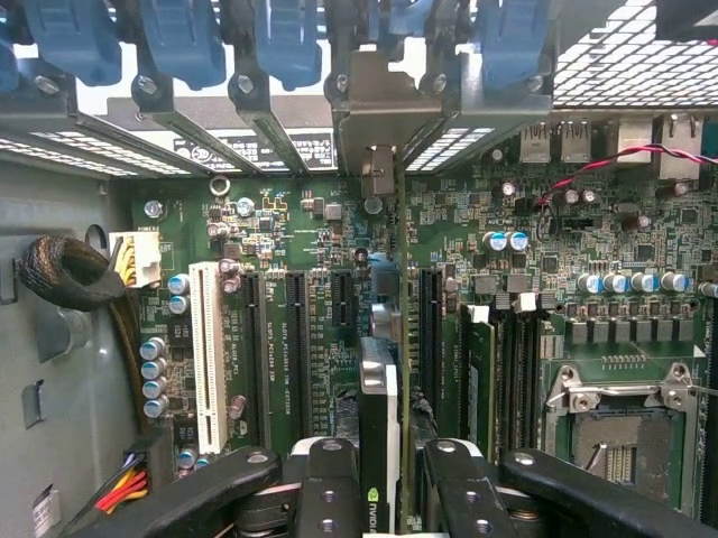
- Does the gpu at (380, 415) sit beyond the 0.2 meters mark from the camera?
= No
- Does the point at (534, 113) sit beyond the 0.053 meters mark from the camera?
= Yes
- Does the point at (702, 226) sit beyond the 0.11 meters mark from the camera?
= Yes
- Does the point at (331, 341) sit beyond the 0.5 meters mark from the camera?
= No
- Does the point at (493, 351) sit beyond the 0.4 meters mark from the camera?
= No
